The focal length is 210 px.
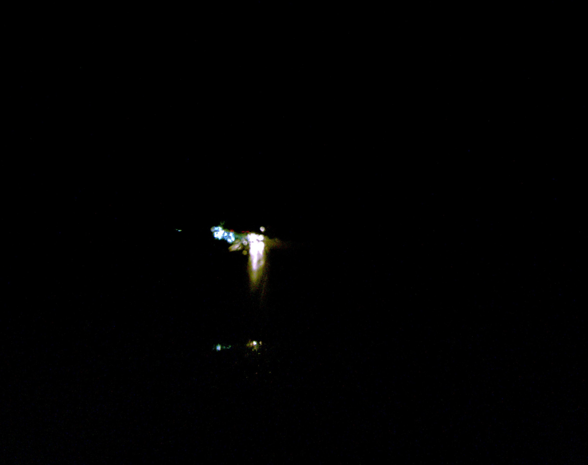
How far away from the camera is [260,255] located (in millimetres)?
16553

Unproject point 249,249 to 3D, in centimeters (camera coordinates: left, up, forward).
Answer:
(477, -158, 2173)

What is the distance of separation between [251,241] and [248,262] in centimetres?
2241

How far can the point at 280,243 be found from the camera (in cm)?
3005

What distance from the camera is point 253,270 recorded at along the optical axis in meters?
9.74

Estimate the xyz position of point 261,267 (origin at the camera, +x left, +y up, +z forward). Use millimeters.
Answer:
(1674, -1652, 10361)

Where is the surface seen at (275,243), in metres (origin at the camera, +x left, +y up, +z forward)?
(2.93, -1.22, 30.31)

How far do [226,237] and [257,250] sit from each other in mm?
28657

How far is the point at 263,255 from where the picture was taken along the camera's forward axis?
52.3 ft

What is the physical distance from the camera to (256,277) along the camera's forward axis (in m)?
8.06

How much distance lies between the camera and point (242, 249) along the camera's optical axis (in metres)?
21.2

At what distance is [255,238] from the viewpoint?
33.4m

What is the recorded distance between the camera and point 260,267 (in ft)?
33.7

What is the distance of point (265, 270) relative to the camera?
9.64 m
